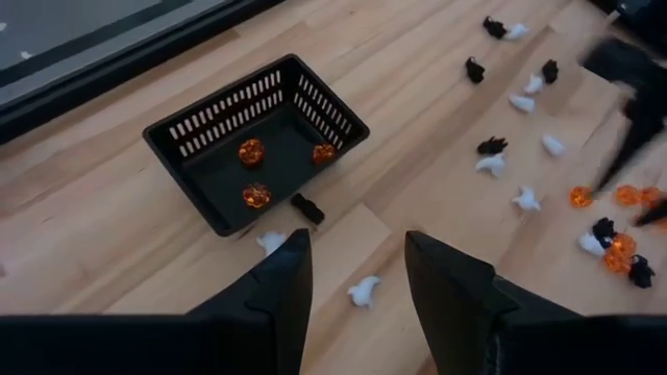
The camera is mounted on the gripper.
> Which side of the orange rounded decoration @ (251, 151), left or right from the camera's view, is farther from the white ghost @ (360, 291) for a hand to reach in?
left
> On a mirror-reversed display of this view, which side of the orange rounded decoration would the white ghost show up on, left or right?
left
